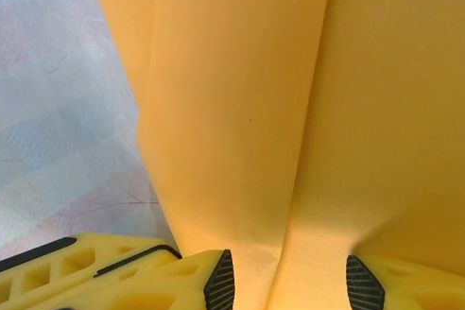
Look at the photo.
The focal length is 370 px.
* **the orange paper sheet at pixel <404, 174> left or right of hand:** right
